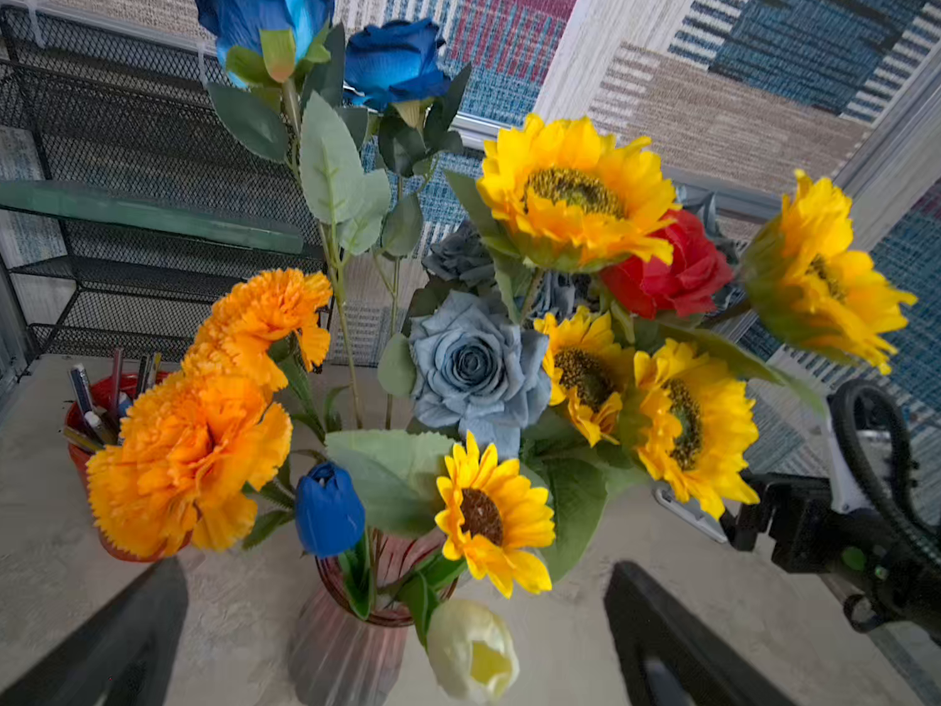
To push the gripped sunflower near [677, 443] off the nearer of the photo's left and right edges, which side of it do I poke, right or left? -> Left
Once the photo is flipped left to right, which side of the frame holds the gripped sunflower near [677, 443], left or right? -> Left
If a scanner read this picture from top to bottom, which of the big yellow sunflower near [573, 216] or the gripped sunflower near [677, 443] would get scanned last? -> The gripped sunflower
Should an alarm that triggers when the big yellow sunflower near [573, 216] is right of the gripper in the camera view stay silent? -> No
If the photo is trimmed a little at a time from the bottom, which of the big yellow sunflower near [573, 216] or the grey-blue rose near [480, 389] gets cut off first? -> The grey-blue rose
